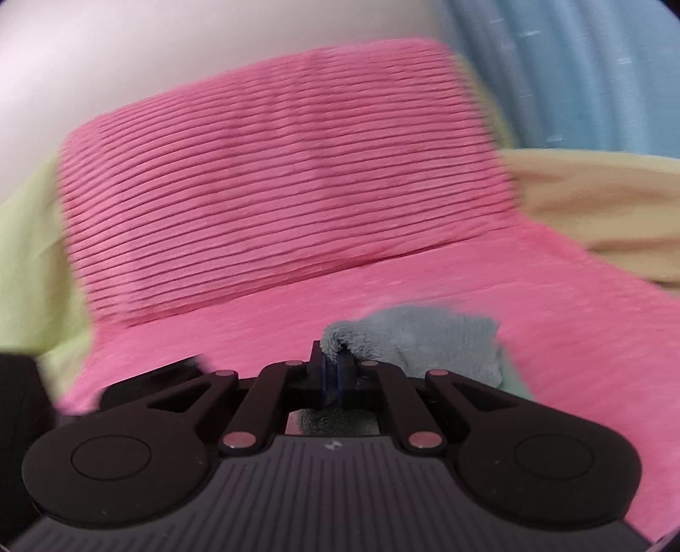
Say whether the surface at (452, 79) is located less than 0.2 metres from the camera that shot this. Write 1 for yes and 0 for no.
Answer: 0
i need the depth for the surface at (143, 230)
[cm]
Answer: 45.2 centimetres
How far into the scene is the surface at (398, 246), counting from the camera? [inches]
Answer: 18.9 inches
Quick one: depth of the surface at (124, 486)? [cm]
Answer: 3.8 centimetres
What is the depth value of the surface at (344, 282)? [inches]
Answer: 17.5 inches
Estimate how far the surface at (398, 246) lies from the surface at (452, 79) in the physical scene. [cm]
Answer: 33.9 centimetres
